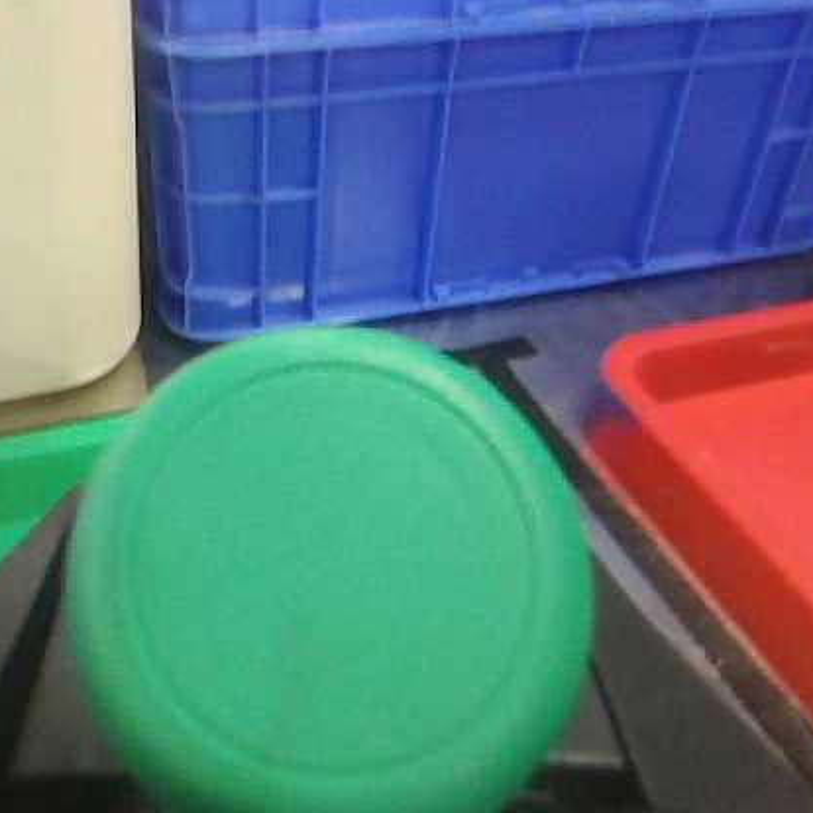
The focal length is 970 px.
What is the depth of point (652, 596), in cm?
38.5
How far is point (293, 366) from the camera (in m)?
0.080
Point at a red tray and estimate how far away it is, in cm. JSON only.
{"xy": [788, 454], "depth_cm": 45.3}
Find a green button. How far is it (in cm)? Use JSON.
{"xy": [330, 572], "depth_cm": 7.0}
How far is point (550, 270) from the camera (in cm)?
55.9
